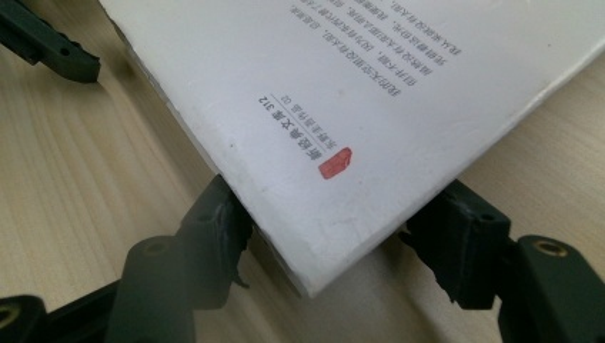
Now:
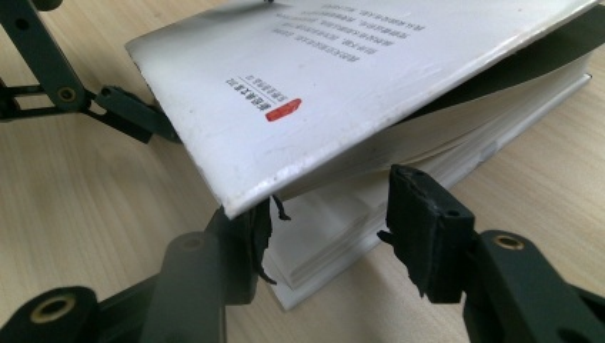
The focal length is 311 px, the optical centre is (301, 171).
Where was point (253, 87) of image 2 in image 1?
moved
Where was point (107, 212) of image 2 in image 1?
[76, 163]
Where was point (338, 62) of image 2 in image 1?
moved
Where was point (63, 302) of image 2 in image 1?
on the gripper
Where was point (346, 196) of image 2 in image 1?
hidden
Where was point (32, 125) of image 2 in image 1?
out of view
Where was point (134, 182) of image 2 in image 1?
[109, 130]
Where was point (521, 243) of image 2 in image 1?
on the gripper
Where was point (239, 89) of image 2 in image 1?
moved
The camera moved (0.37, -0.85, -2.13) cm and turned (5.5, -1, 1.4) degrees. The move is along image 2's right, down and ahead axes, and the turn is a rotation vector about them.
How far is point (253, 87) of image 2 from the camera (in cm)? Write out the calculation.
In image 1: it moved, so can't triangulate
Depth ≈ 9.0 cm
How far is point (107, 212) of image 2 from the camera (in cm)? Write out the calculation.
In image 1: (76, 163)
Lens distortion: small
Without the rotation = (76, 163) rotated by (-5.5, 1, -1.4) degrees = (84, 198)
Parallax in x = 84 − 107 = -23 px
Pixels from centre = 84 − 301 = -217 px
Depth = (focal length × move right − pixels from centre × move ahead) ÷ parallax = (311 × 0.37 − (-217) × (-2.13)) ÷ (-23) = (115.07 − 462.21) ÷ (-23) = -347.14 ÷ (-23) = 15.1 cm
